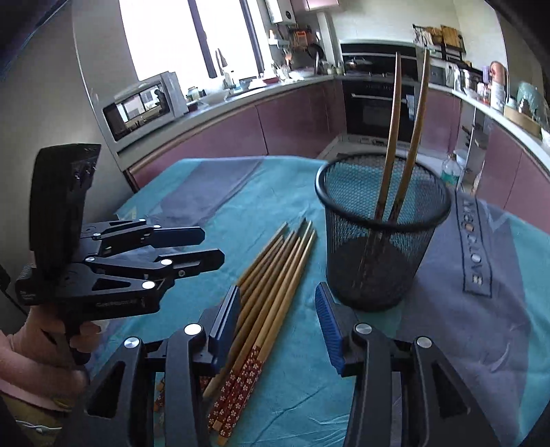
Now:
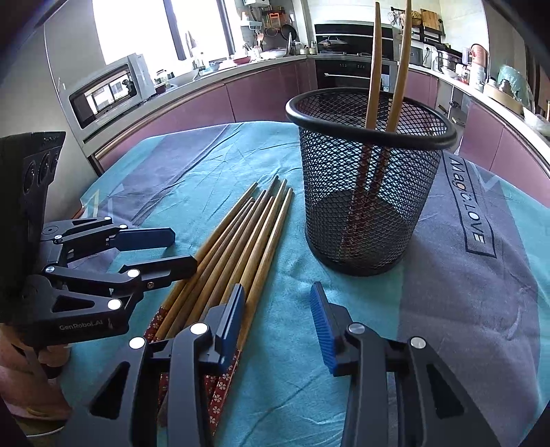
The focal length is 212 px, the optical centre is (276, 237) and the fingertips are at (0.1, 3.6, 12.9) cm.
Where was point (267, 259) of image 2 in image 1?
[291, 291]
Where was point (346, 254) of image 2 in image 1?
[357, 291]
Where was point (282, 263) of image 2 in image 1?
[305, 296]
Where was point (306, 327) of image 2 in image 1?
[320, 349]
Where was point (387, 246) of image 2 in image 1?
[392, 286]
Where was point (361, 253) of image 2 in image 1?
[370, 290]
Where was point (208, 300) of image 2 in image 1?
[243, 322]
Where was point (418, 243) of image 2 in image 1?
[419, 284]
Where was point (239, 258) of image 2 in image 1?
[270, 289]
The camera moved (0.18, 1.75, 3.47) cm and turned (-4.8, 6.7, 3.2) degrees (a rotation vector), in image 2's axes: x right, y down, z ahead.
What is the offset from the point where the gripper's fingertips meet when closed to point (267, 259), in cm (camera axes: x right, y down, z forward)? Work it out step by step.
Same point in image 1: (291, 291)
Lens distortion: too large to triangulate
Depth by eye: about 14.5 cm
Right of the camera = (x - centre x) * depth / focal length = (267 - 276) * 14.5 / 212 = -0.6 cm
Down from the camera = (y - centre y) * depth / focal length = (259 - 237) * 14.5 / 212 = 1.5 cm
Offset = (right, down, depth) - fingertips = (-0.6, 1.5, 14.5) - (0.1, 3.6, 12.9) = (-0.7, -2.1, 1.6) cm
Between the fingers? no
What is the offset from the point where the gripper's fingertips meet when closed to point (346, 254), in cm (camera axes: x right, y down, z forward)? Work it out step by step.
Same point in image 1: (357, 291)
Lens distortion: too large to triangulate
Depth by eye: about 12.2 cm
Right of the camera: about 4.2 cm
Down from the camera: about 1.0 cm
Offset = (right, down, depth) - fingertips = (4.2, 1.0, 12.2) - (0.1, 3.6, 12.9) = (4.1, -2.6, -0.7) cm
Between the fingers? no
